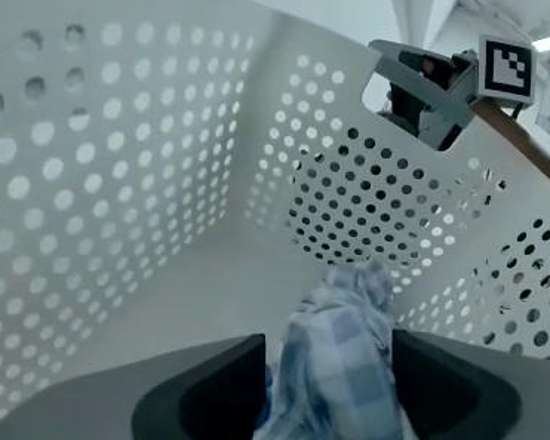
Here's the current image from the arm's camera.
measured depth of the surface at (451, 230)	143 millimeters
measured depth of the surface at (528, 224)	100 millimeters
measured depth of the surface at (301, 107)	168 millimeters
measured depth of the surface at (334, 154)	170 millimeters
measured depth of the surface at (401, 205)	158 millimeters
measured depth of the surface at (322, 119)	163 millimeters
